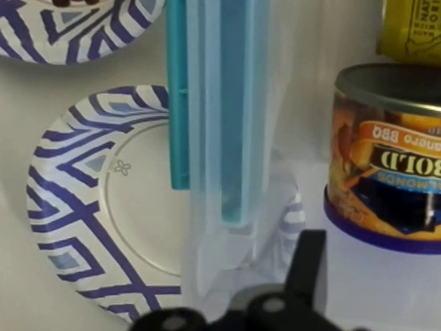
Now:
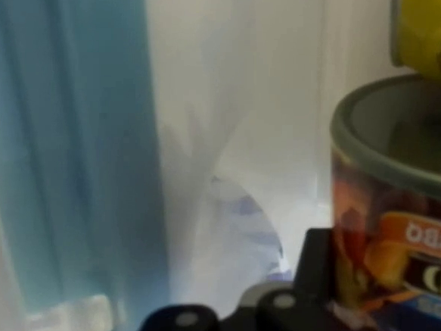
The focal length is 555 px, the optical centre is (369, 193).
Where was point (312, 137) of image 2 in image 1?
[311, 114]
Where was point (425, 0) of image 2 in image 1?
[398, 11]
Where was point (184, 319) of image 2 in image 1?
on the gripper
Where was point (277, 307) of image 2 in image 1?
on the gripper
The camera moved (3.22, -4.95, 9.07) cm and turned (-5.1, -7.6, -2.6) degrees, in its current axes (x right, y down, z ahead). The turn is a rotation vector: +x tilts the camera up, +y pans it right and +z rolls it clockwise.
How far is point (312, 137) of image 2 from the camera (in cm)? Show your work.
Match in image 1: (311, 114)
Lens distortion: small
Corrected for the turn = (311, 114) rotated by (5.1, 7.6, 2.6) degrees = (389, 62)
Parallax in x = 389 − 312 = 77 px
Pixels from centre = 389 − 369 = 20 px
Depth = (focal length × move right − pixels from centre × move ahead) / parallax = (555 × 3.22 − 20 × 9.07) / 77 = (1787.1 − 181.4) / 77 = 1605.7 / 77 = 20.9 cm
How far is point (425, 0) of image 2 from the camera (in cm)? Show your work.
Match in image 1: (398, 11)
Lens distortion: small
Corrected for the turn = (398, 11) rotated by (5.1, 7.6, 2.6) degrees = (485, -46)
Parallax in x = 485 − 425 = 60 px
Pixels from centre = 485 − 369 = 116 px
Depth = (focal length × move right − pixels from centre × move ahead) / parallax = (555 × 3.22 − 116 × 9.07) / 60 = (1787.1 − 1052.12) / 60 = 734.98 / 60 = 12.2 cm
